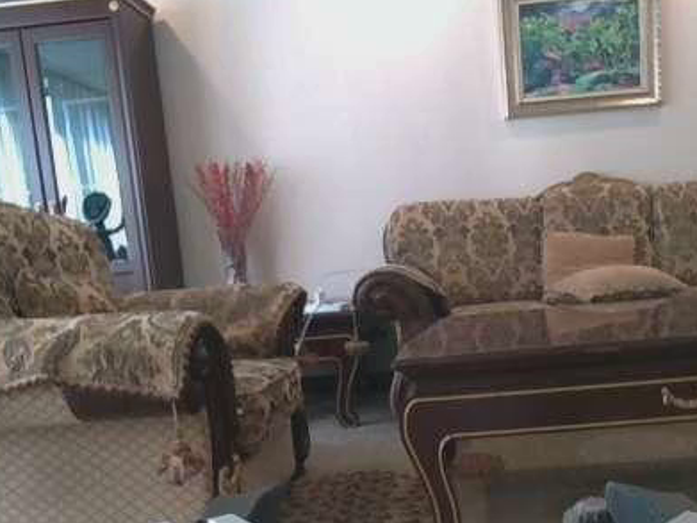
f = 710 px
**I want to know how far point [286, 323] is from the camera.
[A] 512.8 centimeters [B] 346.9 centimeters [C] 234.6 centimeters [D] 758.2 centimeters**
[C] 234.6 centimeters

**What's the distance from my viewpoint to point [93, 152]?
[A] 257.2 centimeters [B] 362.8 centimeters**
[B] 362.8 centimeters

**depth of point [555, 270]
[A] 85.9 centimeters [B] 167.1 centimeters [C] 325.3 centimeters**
[C] 325.3 centimeters

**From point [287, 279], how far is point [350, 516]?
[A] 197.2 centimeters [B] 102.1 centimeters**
[A] 197.2 centimeters

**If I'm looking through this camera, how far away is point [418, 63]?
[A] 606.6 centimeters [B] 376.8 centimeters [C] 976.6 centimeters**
[B] 376.8 centimeters

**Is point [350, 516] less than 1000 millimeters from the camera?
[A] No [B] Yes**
[A] No

